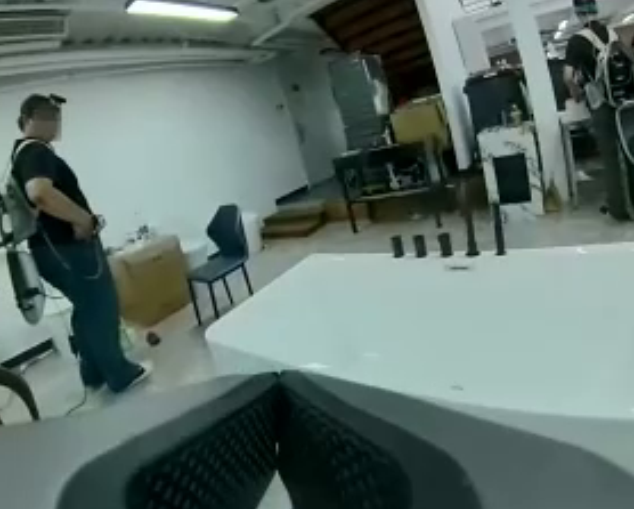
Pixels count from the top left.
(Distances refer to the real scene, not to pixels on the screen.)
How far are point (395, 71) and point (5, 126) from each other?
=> About 495cm, straight-line.
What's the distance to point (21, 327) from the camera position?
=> It's about 253cm away.
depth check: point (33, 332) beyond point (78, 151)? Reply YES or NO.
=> NO
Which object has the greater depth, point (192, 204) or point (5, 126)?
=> Point (192, 204) is the more distant one.
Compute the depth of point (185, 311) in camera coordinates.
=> It's about 299cm away.
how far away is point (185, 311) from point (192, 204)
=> Somewhere around 167cm.
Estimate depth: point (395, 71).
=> Around 463cm.
